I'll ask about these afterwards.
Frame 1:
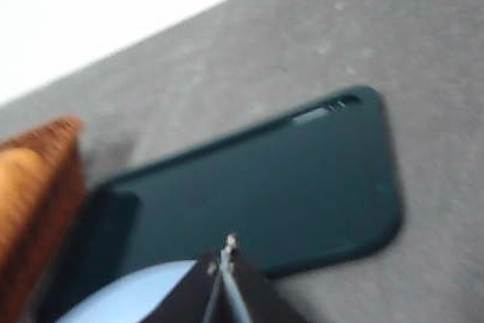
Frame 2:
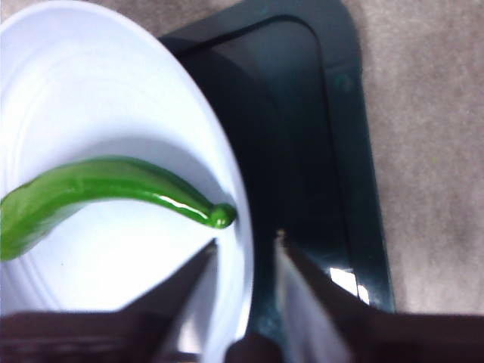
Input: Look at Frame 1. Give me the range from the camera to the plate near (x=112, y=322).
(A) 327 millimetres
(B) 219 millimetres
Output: (A) 327 millimetres
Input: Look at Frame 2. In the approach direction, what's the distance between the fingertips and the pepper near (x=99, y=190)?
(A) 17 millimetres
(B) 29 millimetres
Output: (A) 17 millimetres
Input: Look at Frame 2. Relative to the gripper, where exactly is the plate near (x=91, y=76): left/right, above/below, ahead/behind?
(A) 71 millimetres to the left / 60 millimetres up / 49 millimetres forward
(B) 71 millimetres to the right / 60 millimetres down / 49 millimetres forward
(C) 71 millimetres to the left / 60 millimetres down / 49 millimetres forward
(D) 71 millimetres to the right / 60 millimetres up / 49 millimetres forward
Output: (A) 71 millimetres to the left / 60 millimetres up / 49 millimetres forward
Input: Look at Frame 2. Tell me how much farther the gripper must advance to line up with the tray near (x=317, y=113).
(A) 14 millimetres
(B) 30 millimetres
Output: (A) 14 millimetres
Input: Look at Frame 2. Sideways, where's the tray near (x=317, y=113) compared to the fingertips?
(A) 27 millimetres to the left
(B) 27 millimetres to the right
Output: (B) 27 millimetres to the right
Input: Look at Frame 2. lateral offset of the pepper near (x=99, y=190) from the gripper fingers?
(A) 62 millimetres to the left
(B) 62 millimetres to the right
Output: (A) 62 millimetres to the left
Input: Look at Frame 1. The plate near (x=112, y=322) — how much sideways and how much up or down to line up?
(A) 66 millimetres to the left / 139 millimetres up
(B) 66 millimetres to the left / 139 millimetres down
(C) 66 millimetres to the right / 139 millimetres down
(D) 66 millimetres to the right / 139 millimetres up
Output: (B) 66 millimetres to the left / 139 millimetres down
